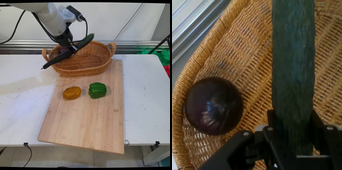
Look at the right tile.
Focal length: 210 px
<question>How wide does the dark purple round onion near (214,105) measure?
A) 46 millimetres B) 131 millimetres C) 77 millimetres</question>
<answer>C</answer>
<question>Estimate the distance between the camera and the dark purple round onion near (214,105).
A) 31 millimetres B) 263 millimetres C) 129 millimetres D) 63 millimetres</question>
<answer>B</answer>
